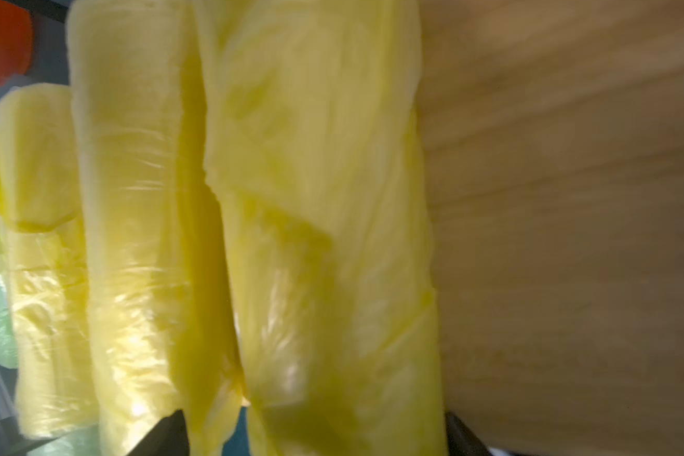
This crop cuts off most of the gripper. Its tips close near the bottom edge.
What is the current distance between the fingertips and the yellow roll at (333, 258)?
The distance separating the yellow roll at (333, 258) from the fingertips is 53 millimeters.
